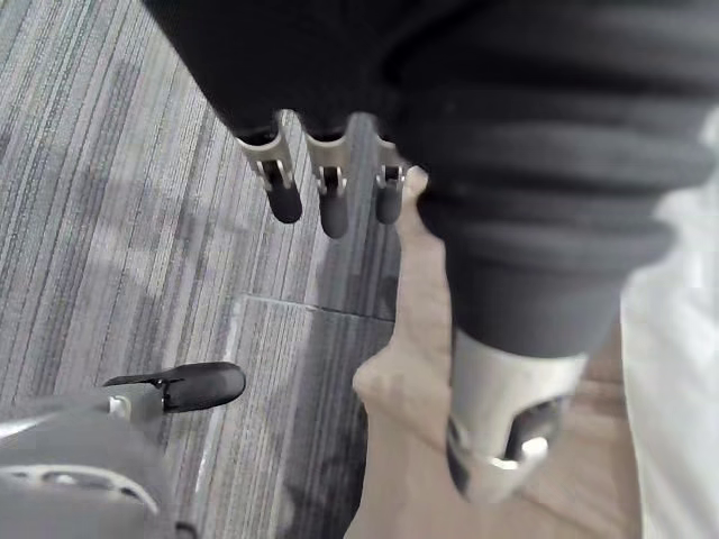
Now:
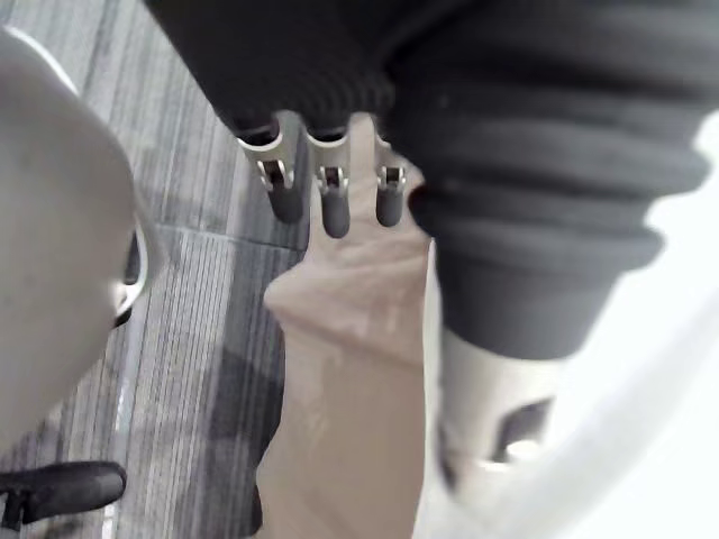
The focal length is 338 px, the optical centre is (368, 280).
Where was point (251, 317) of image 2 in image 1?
[321, 380]
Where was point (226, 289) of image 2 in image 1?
[301, 355]
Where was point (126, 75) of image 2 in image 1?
[226, 162]
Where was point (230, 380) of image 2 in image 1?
[302, 444]
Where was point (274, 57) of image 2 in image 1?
on the gripper
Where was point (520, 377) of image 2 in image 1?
on the gripper
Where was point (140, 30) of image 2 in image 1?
hidden
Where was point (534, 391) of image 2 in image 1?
on the gripper
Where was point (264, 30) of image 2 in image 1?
on the gripper
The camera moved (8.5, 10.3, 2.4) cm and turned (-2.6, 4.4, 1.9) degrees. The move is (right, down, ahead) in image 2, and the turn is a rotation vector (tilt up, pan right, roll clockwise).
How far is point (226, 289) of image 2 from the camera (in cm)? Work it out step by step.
Same point in image 1: (301, 355)
Lens distortion: small
Without the rotation = (301, 355) rotated by (2.6, -4.4, -1.9) degrees = (277, 343)
Shift in y = 343 - 289 = 54 px
Pixels from centre = 343 - 280 = 63 px
Depth = (focal length × move down - pixels from centre × move ahead) / shift = (338 × 10.3 - 63 × 2.4) / 54 = (3481.4 - 151.2) / 54 = 3330.2 / 54 = 61.7 cm
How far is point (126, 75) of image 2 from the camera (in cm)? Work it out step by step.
Same point in image 1: (226, 162)
Lens distortion: small
Without the rotation = (226, 162) rotated by (2.6, -4.4, -1.9) degrees = (187, 145)
Shift in y = 145 - 75 = 70 px
Pixels from centre = 145 - 280 = -135 px
Depth = (focal length × move down - pixels from centre × move ahead) / shift = (338 × 10.3 - (-135) × 2.4) / 70 = (3481.4 - (-324)) / 70 = 3805.4 / 70 = 54.4 cm
